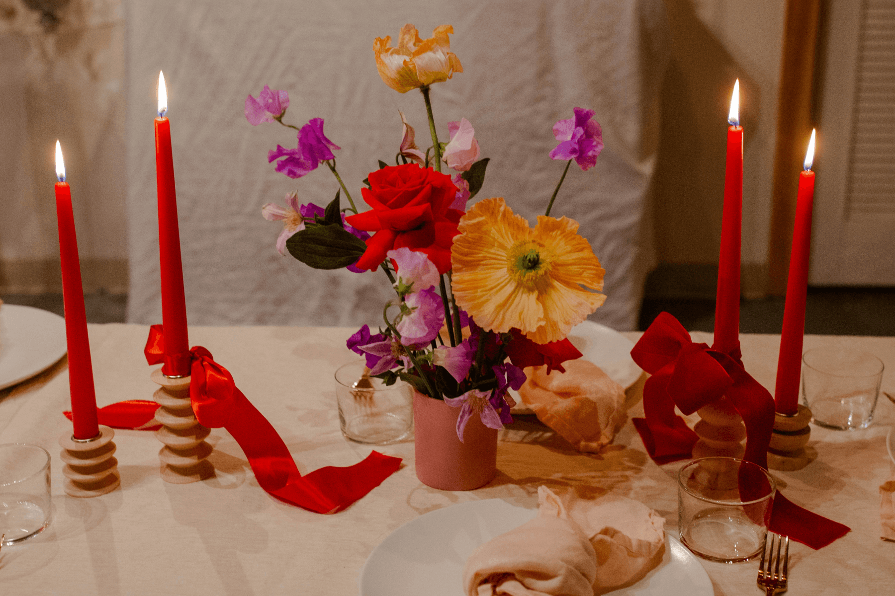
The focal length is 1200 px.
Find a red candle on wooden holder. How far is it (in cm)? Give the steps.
Location: (171, 251)
Edge pixels: (160, 74), (176, 374)
Size in the image = √((176 − 160)² + (374 − 74)²) = 300 px
Physical size ≈ 24.7 cm
Depth = focal length × physical size ÷ size in the image = 1200 × 24.7 ÷ 300 = 98.8 cm
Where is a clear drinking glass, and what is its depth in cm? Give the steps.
Location: (724, 507)
Edge pixels: (718, 458), (731, 562)
Size in the image = √((731 − 718)² + (562 − 458)²) = 105 px
Physical size ≈ 8.2 cm
Depth = focal length × physical size ÷ size in the image = 1200 × 8.2 ÷ 105 = 93.7 cm
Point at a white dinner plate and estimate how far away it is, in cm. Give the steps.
Location: (599, 355)
Edge pixels: (509, 393), (633, 342)
Size in the image = √((633 − 509)² + (393 − 342)²) = 134 px
Physical size ≈ 13.7 cm
Depth = focal length × physical size ÷ size in the image = 1200 × 13.7 ÷ 134 = 122.7 cm
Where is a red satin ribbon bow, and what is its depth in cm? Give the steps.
Location: (257, 438)
Edge pixels: (144, 352), (364, 494)
Size in the image = √((364 − 144)² + (494 − 352)²) = 262 px
Physical size ≈ 22.3 cm
Depth = focal length × physical size ÷ size in the image = 1200 × 22.3 ÷ 262 = 102.1 cm
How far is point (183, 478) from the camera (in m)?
1.03
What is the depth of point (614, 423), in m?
1.08
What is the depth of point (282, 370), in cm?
123.1
